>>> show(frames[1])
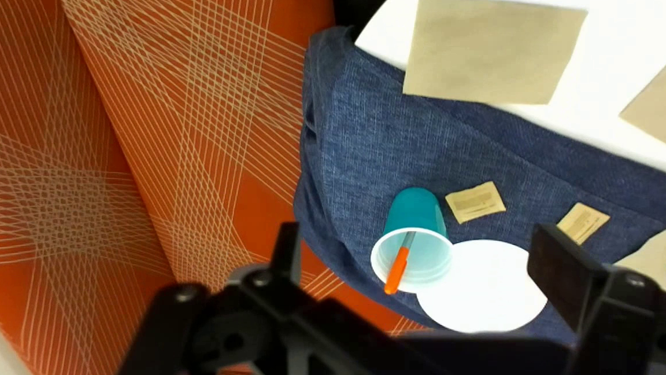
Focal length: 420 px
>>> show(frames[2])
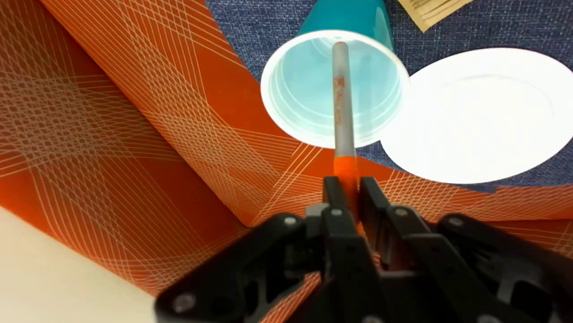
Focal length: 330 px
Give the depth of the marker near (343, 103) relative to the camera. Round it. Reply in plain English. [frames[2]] 8 inches.
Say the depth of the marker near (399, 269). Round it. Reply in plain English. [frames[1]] Estimated at 18 inches.
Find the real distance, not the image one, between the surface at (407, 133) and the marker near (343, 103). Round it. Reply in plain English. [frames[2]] 8 inches or so.
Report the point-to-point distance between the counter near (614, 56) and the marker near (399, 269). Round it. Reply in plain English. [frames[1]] 12 inches
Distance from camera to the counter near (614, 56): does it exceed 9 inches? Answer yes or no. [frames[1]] yes
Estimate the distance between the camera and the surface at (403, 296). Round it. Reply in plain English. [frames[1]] Roughly 26 inches from the viewpoint.
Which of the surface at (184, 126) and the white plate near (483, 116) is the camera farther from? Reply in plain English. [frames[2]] I think the surface at (184, 126).
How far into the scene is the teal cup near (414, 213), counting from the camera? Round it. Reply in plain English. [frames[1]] Around 20 inches.
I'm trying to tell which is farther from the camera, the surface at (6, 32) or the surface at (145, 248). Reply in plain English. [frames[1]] The surface at (145, 248) sits farther back.
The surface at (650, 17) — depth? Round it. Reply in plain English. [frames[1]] The camera is 16 inches from the surface at (650, 17).
